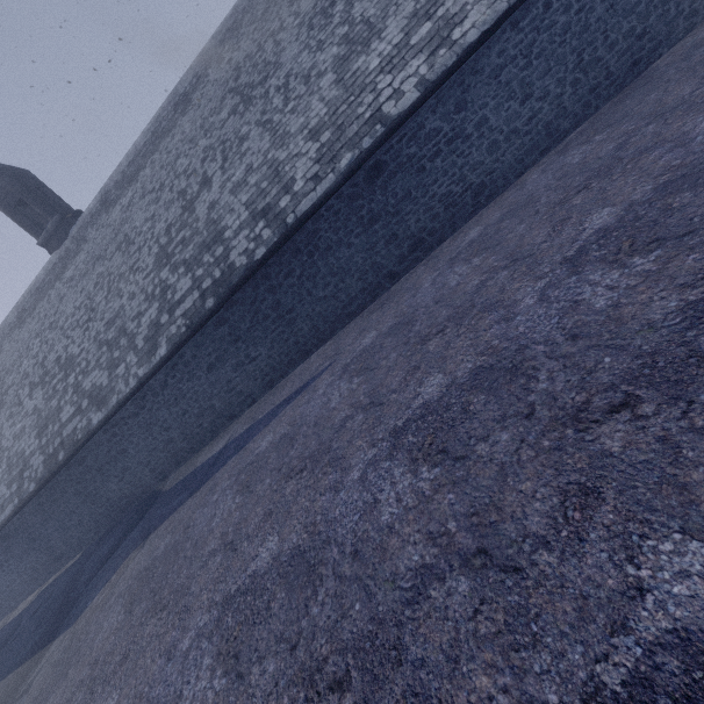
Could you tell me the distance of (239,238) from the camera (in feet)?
32.6

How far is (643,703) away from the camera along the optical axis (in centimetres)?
194

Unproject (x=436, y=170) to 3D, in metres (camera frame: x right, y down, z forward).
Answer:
(1.96, -4.26, 8.73)

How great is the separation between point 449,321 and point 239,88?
1047cm

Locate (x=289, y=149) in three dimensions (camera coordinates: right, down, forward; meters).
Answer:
(-1.63, -5.28, 9.62)

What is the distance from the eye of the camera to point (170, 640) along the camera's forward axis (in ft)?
18.0

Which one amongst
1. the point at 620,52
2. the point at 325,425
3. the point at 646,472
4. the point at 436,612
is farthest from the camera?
the point at 620,52

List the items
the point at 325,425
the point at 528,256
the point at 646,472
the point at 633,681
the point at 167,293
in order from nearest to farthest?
the point at 633,681, the point at 646,472, the point at 528,256, the point at 325,425, the point at 167,293

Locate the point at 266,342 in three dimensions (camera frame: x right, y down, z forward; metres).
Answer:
(-2.47, -0.28, 10.61)

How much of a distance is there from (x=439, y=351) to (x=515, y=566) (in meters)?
3.41

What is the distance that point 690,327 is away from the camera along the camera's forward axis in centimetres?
319

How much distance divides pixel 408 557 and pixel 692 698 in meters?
2.07

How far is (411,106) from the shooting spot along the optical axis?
8.01 m

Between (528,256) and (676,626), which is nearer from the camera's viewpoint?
(676,626)

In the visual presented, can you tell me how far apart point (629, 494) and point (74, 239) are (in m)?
19.4

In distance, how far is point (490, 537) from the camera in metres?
3.12

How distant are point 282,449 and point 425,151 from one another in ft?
24.1

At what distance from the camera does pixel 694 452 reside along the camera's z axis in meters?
2.54

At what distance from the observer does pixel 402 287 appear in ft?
30.4

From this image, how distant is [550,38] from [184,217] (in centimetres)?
1033

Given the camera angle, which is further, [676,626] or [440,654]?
[440,654]

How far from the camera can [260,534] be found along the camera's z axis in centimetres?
576

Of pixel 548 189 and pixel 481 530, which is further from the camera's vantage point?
pixel 548 189
